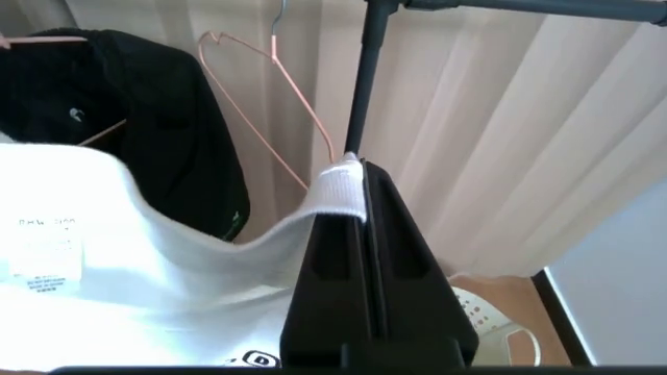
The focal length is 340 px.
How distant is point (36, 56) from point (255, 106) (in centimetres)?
39.1

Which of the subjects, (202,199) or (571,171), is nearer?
(202,199)

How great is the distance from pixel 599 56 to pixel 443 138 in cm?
32.4

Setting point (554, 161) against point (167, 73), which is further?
point (554, 161)

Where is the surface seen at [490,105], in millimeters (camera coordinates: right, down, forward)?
(340, -174, 727)

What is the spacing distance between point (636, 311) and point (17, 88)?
5.146 feet

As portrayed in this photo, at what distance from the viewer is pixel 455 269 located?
1.44 metres

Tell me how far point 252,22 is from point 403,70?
0.29m

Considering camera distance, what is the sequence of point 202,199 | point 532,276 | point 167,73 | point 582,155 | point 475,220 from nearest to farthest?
point 167,73
point 202,199
point 582,155
point 475,220
point 532,276

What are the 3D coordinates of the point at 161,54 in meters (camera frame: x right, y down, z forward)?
(-0.251, -0.195, 0.500)

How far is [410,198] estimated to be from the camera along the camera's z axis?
1.00 meters

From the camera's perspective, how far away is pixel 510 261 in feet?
4.59

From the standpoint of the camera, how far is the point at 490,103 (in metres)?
0.72

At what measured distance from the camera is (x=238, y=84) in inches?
26.59

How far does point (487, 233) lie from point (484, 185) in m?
0.31

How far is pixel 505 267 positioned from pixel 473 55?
1099mm

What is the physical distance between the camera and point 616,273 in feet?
3.71

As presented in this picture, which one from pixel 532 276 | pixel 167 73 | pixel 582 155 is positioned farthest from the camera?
pixel 532 276

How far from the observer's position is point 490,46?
2.029 ft

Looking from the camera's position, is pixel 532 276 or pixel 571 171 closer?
pixel 571 171

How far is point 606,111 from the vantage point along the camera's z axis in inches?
30.28

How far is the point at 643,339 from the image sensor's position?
3.430 ft

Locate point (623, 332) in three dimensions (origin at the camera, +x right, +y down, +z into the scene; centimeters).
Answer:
(95.9, 47.9, 110.8)
